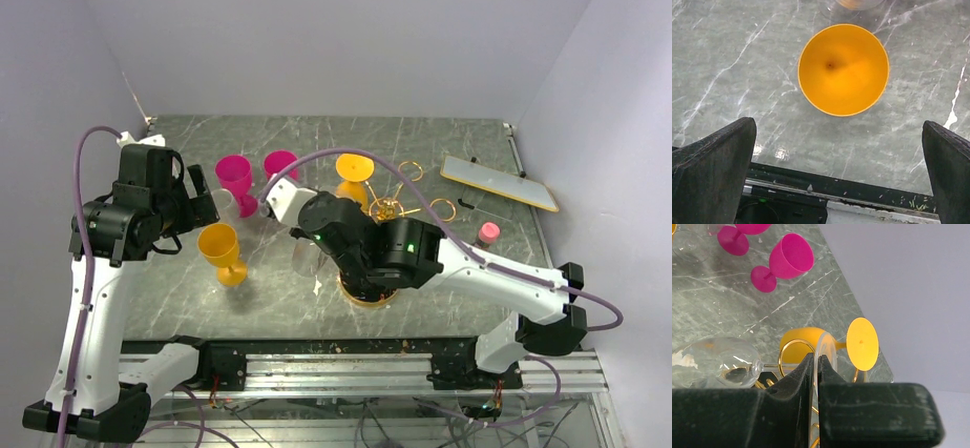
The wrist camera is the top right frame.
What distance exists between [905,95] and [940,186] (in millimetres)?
340

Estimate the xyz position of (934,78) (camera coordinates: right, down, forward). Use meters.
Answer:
(0.173, -0.052, 0.448)

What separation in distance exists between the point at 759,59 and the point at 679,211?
352mm

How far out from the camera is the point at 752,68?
0.423m

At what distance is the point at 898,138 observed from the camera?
0.462m

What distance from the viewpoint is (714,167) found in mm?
107

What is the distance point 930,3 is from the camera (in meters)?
0.425

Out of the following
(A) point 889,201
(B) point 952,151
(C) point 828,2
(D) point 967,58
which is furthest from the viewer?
(A) point 889,201

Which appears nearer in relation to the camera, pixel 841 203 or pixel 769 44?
pixel 769 44

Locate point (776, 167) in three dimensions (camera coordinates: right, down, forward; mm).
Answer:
(-65, 81, 457)

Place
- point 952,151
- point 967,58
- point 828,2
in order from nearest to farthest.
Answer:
point 952,151
point 828,2
point 967,58

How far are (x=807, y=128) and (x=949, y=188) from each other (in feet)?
1.112

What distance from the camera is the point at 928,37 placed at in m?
0.435

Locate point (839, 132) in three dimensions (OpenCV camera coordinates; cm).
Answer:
(2.8, 2.9, 45.2)

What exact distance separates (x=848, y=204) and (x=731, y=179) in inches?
14.94

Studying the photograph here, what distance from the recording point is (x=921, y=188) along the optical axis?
1.575ft

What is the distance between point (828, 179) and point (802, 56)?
26.2 cm

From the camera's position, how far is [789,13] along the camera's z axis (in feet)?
1.351

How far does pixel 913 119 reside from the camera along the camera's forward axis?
458 mm

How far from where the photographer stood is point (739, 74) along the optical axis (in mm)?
423

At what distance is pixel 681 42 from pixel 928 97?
0.362 metres

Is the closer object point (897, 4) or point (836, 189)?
point (897, 4)
